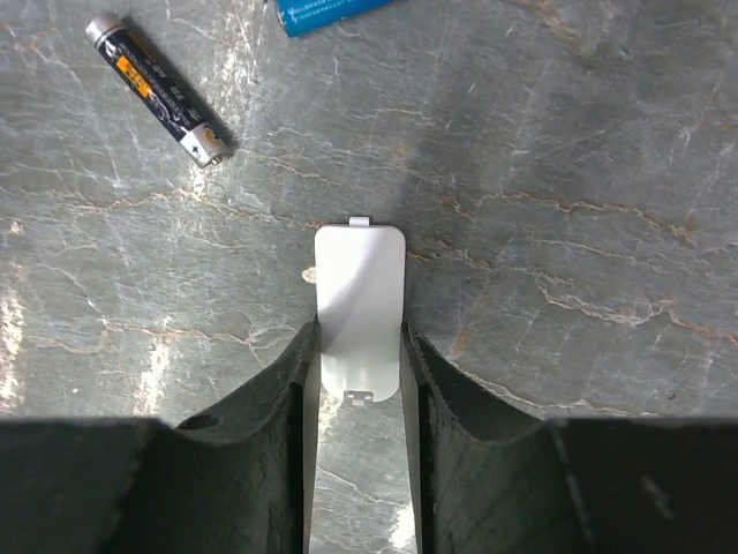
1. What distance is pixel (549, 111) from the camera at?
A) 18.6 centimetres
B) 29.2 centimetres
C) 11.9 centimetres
C)
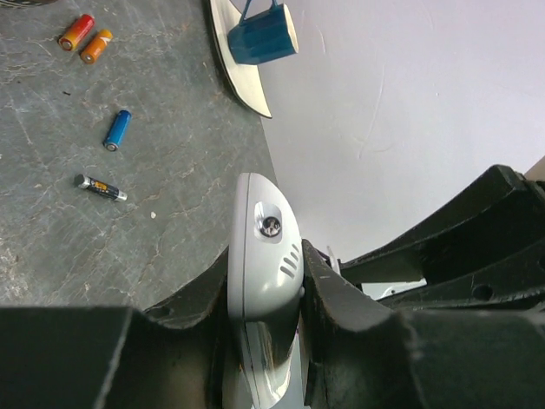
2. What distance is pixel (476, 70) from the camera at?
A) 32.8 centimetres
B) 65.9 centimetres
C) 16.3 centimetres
B)
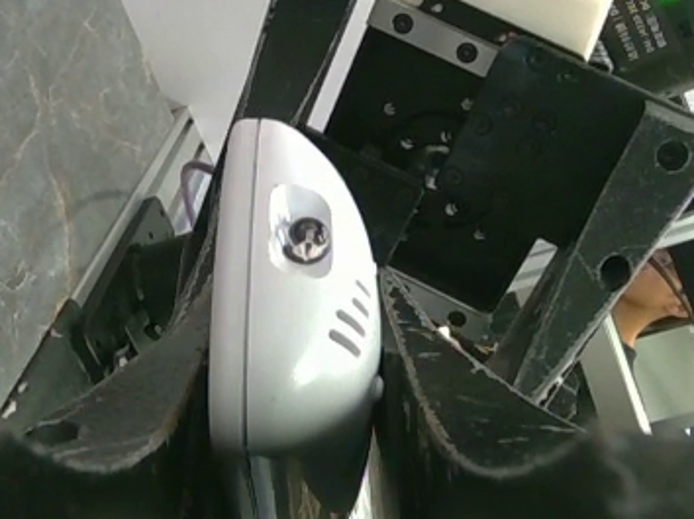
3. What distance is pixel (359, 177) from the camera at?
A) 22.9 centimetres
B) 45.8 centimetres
A)
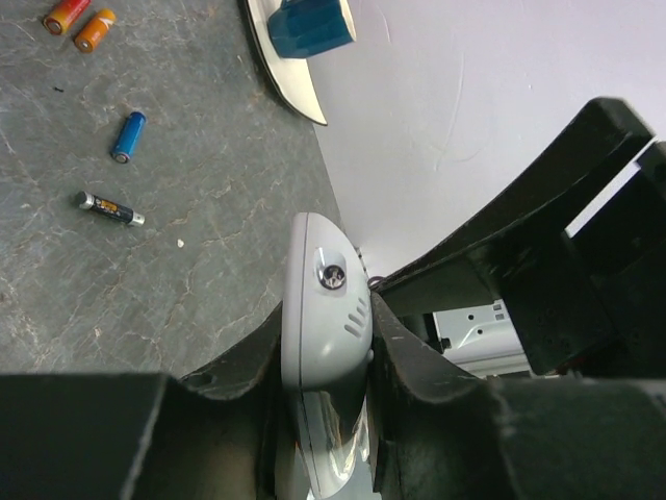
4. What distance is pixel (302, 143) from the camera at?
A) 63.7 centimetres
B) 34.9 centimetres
A)
